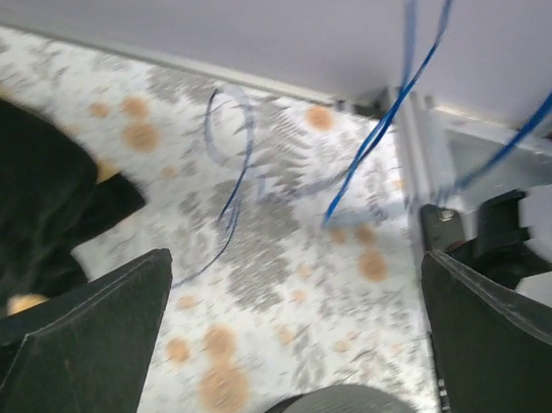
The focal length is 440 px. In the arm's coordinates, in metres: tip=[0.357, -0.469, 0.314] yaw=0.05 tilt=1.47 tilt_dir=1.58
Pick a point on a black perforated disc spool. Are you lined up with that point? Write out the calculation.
Black perforated disc spool: pixel (346, 412)
Spot straight below the gripper: (176, 399)
Offset right in the picture ≈ 0.133 m
Offset up in the picture ≈ -0.012 m
Picture right, in the arm's axes = (cos(yaw), sin(yaw)) = (cos(0.05), sin(0.05)) = (0.999, 0.050)
Picture up, in the arm's axes = (-sin(yaw), cos(yaw)) = (-0.050, 0.999)
Move = offset right × picture right + offset up × picture up = 0.133 × (0.999, 0.050) + (-0.012) × (-0.050, 0.999) = (0.133, -0.005) m
New position = tip + move = (0.357, -0.469) + (0.133, -0.005) = (0.490, -0.474) m
Length of the move = √(0.133² + (-0.005)²) = 0.133 m
Lined up (within 0.02 m)? 0.133 ≥ 0.02, so no
